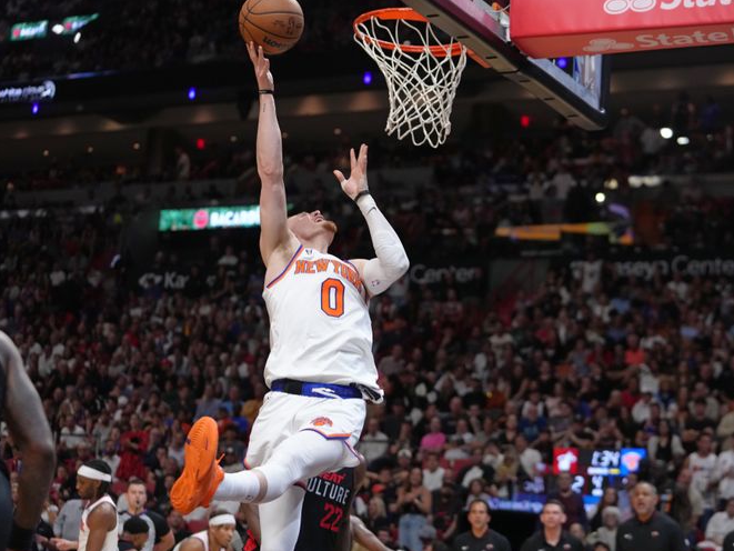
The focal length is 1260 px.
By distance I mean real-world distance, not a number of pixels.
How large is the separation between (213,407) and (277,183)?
12.4m

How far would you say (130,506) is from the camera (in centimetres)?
1068

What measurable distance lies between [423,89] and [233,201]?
1644cm

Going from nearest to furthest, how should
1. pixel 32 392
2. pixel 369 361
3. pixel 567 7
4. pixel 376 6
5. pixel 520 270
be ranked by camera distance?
pixel 32 392, pixel 369 361, pixel 567 7, pixel 520 270, pixel 376 6

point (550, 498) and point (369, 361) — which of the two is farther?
point (550, 498)

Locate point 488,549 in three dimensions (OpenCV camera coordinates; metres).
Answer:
(1.10, 2.48, 11.40)

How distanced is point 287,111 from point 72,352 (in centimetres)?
849

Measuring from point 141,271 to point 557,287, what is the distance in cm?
890

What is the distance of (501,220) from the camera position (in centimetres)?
2173

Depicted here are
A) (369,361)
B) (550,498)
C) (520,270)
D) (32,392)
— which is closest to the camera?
(32,392)

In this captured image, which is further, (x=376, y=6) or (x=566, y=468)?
(x=376, y=6)

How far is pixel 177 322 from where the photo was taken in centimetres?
2247

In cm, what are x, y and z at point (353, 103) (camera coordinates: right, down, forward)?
(-29, -372, 2728)

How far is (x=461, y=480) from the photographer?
14593 mm

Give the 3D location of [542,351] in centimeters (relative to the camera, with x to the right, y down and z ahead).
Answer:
(254, 110, 1820)

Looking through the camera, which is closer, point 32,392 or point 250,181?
point 32,392

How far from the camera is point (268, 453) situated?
6.13 meters

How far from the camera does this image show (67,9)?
28.7m

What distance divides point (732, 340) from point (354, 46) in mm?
10245

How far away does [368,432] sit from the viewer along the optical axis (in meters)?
16.6

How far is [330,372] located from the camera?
618 cm

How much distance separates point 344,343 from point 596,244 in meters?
14.8

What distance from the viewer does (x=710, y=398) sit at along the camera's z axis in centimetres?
1549
